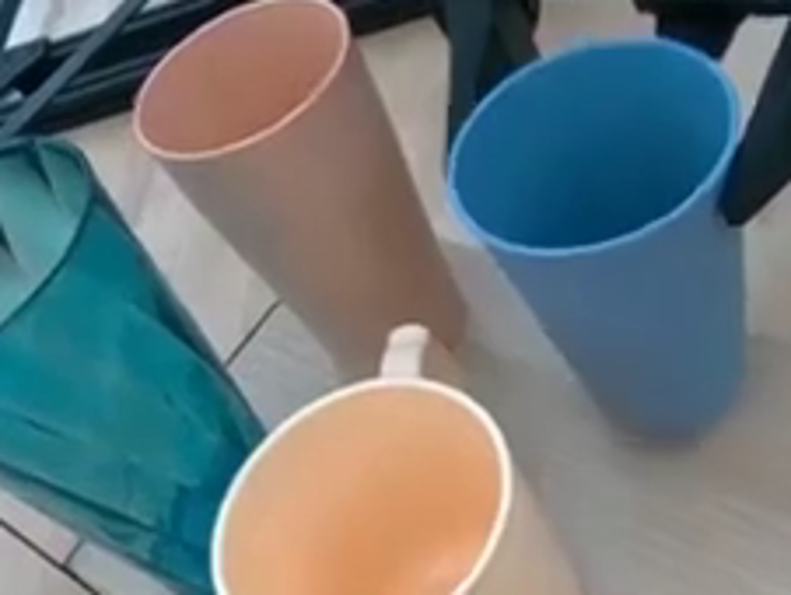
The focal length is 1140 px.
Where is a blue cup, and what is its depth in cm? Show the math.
Pixel: (596, 141)
Edge pixels: (592, 44), (600, 405)
Size in the image = √((600 − 592)² + (405 − 44)²) = 361 px
Actual size ≈ 10.5 cm
Distance from the camera = focal length × actual size / size in the image = 1140 × 10.5 / 361 = 33.2 cm
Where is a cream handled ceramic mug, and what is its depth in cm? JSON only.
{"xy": [379, 512], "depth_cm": 34.1}
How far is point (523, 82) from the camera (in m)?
0.324
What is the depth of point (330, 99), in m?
0.342
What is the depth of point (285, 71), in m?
0.382
